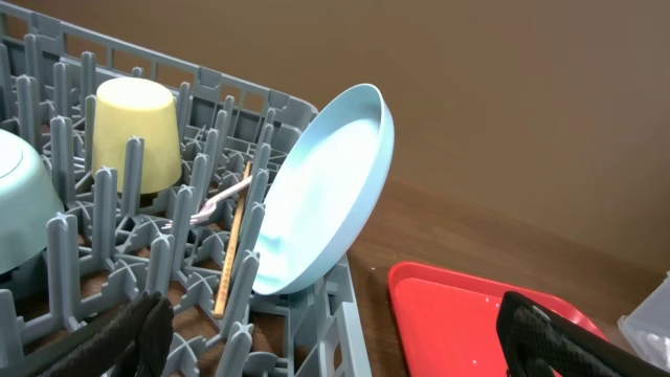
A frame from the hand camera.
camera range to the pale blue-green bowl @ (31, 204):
197 millimeters
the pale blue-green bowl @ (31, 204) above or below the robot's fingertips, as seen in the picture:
above
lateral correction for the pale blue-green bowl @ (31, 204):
left
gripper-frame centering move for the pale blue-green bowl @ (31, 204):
178 millimeters left, 23 millimeters down
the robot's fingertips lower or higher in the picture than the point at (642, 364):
higher
